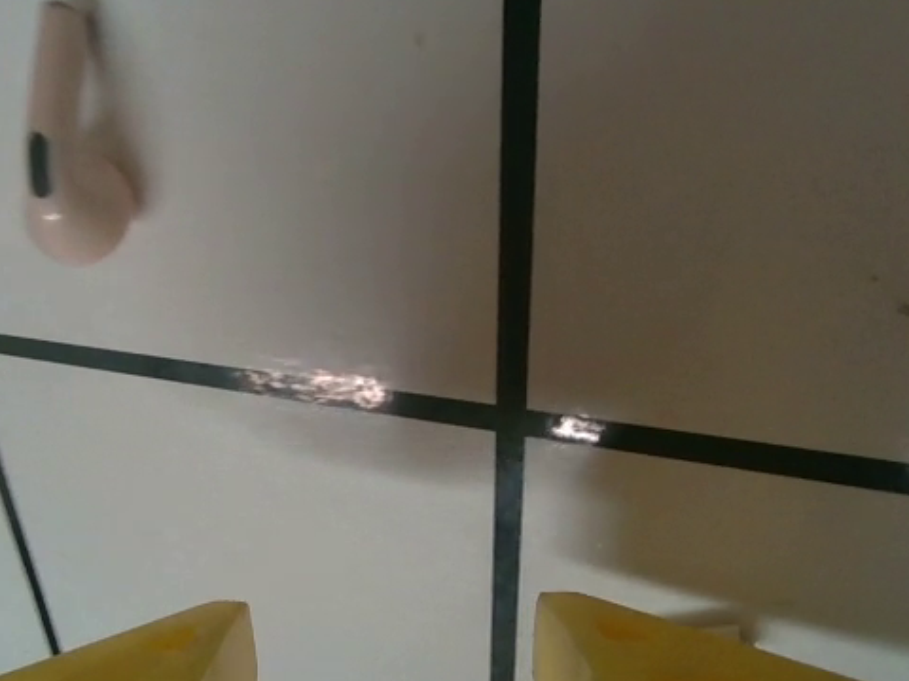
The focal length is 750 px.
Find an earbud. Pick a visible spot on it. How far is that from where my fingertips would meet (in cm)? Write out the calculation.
Where the fingertips would meet: at (391, 637), depth ≈ 9.3 cm
Earbud: at (82, 201), depth ≈ 9.6 cm
Forward = object depth − fingertip depth = 9.6 − 9.3 = 0.3 cm
Right of the fingertips ≈ -4.0 cm
Down from the fingertips ≈ -5.5 cm
Straight-line distance = √(forward² + right² + down²) = √(0.3² + (-4.0)² + (-5.5)²) = 6.8 cm
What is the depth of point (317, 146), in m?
0.09
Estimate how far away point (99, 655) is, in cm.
7.5
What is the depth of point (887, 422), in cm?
7.9
